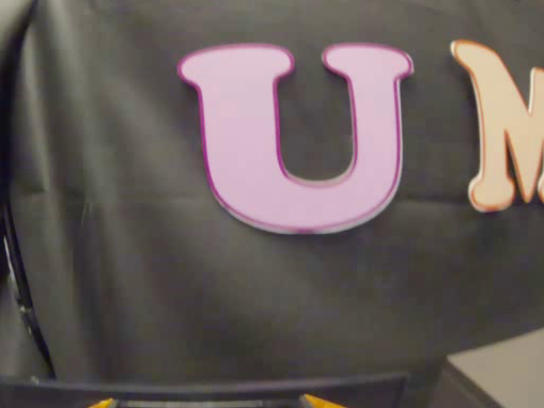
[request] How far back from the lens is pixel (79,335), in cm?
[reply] The camera is 36.2 centimetres from pixel (79,335).
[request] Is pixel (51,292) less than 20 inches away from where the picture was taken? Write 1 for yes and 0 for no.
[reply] 1
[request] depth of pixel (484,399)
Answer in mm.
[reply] It's 181 millimetres away.
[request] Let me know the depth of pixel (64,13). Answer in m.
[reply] Looks like 0.377 metres.
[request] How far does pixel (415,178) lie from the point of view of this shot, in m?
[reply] The depth is 0.469 metres.
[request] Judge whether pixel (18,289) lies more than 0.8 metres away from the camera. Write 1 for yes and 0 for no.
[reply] 0
